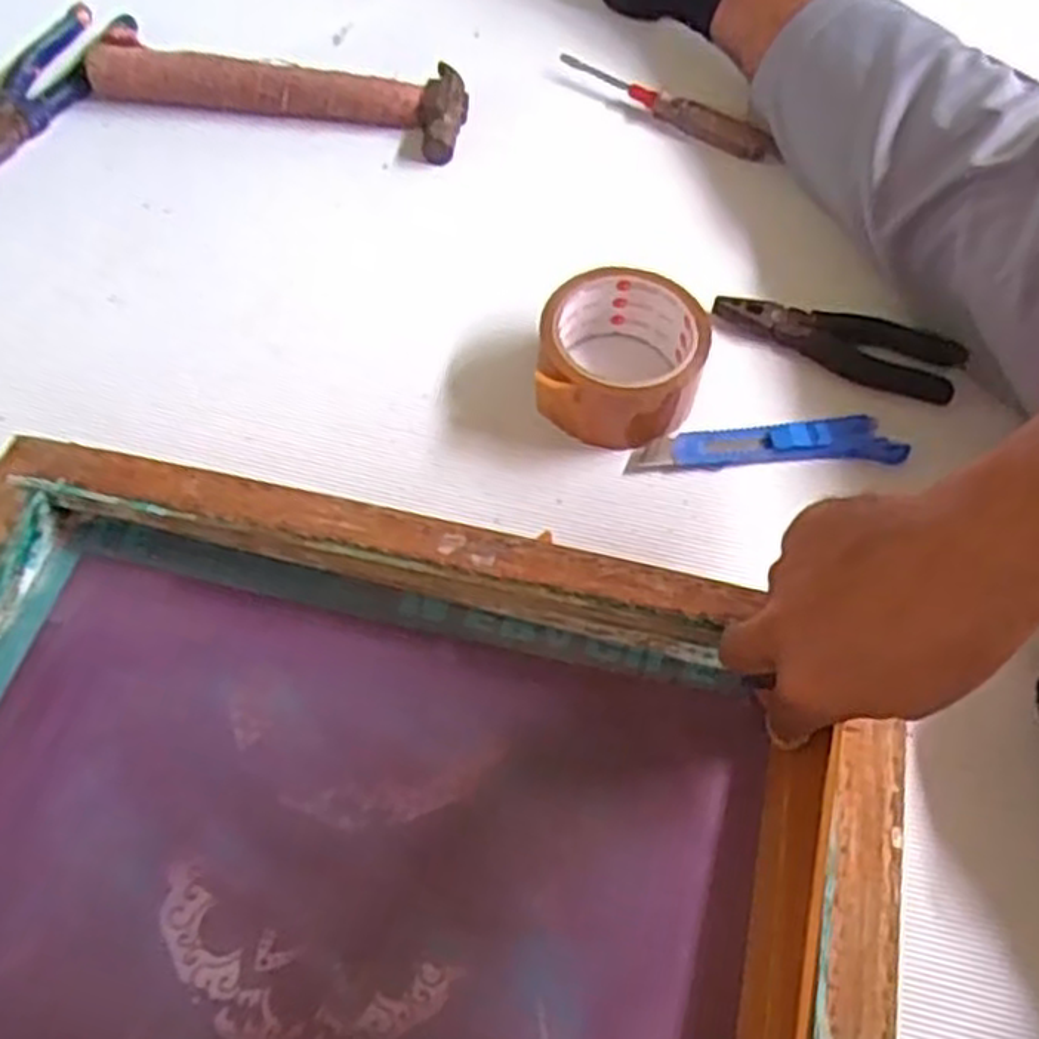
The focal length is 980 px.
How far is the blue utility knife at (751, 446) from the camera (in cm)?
56.9
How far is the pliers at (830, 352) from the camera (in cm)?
60.4
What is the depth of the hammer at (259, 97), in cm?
68.9
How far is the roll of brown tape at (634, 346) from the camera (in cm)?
56.9
